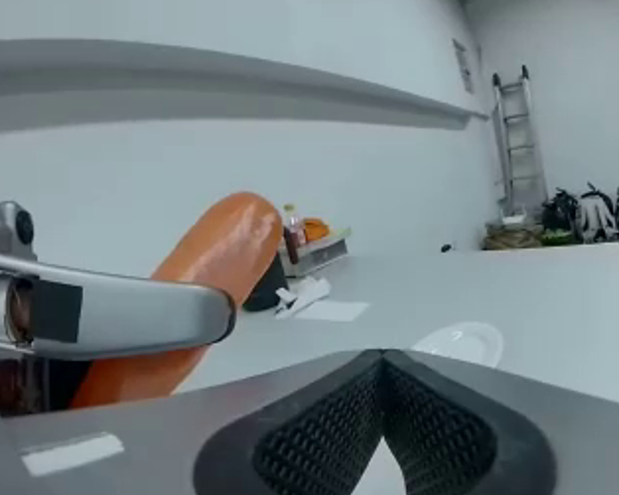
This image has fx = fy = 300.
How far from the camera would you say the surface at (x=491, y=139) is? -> About 253.2 cm
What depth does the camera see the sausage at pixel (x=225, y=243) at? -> About 15.0 cm
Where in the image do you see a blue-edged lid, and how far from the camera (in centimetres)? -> Not found
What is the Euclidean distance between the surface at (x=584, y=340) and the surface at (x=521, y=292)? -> About 17.8 cm
